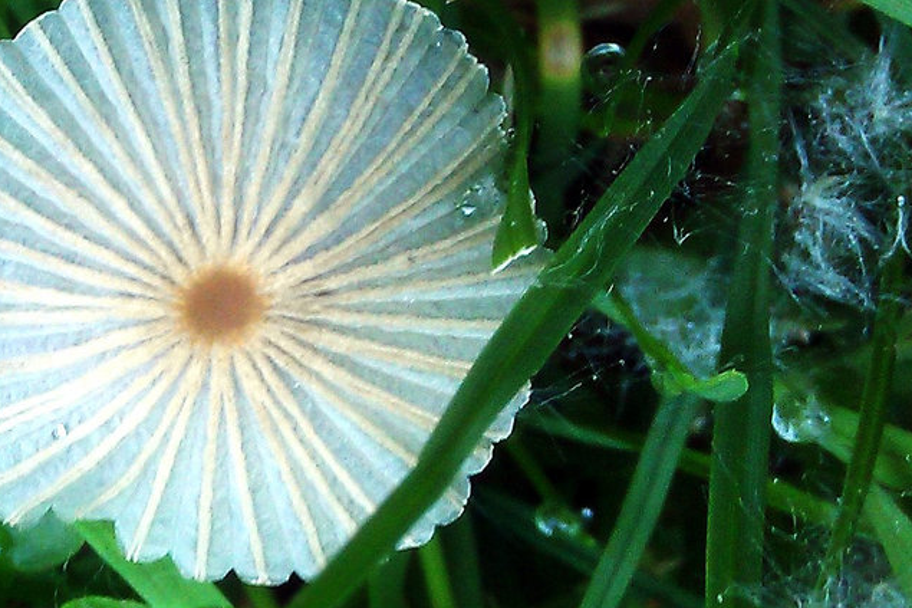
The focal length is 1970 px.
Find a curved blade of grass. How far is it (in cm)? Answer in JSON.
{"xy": [522, 344], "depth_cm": 7.2}
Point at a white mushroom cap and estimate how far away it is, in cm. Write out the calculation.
Location: (211, 263)
Opposite edges: (0, 515), (420, 7)
Size in the image = sqrt((420 - 0)^2 + (515 - 7)^2) = 659 px
Physical size: about 2.4 cm
Distance = focal length * physical size / size in the image = 1970 * 2.4 / 659 = 7.2 cm
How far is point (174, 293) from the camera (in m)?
0.072
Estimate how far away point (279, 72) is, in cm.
7.2
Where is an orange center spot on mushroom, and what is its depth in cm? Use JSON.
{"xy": [221, 306], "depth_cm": 7.2}
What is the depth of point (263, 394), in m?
0.073
